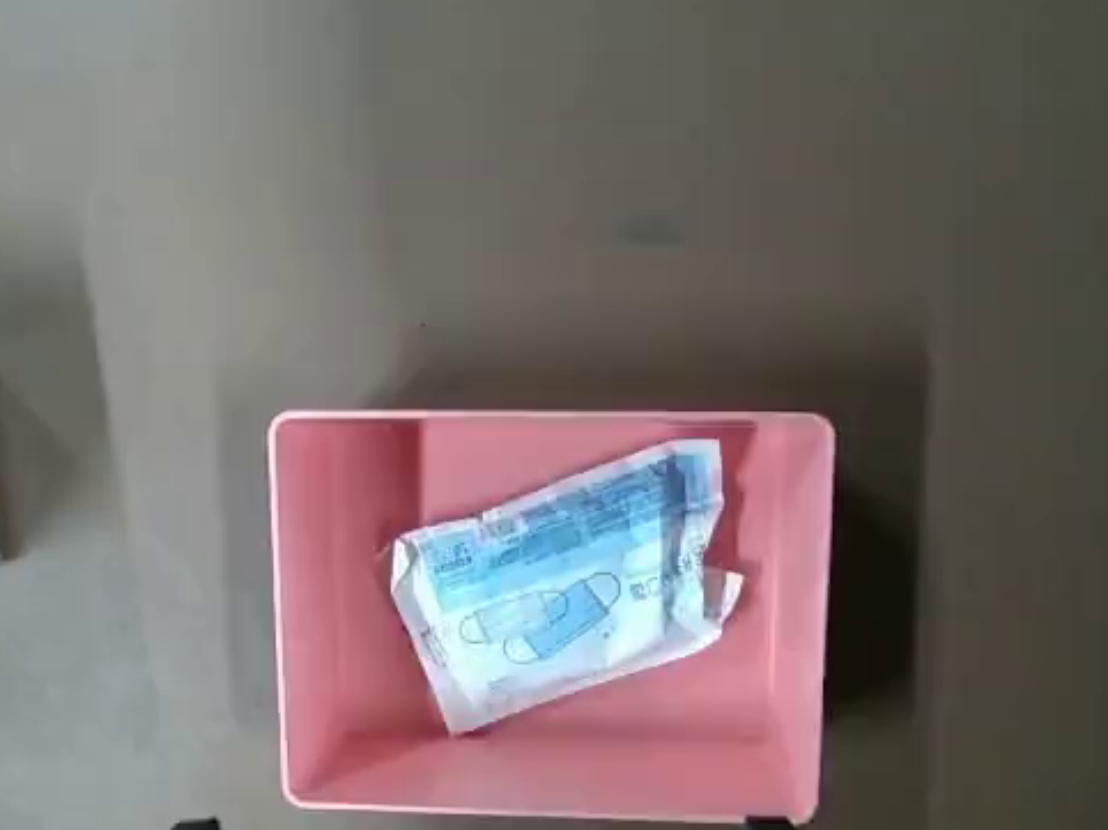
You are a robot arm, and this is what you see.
the wrapped new mask distance to camera = 58.6 cm.
distance from camera to the pink box = 54.0 cm.
the wrapped new mask width (real) = 13.5 cm.
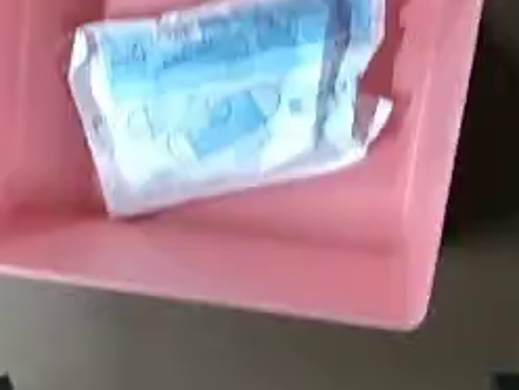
the wrapped new mask distance to camera = 57.8 cm.
distance from camera to the pink box = 55.9 cm.
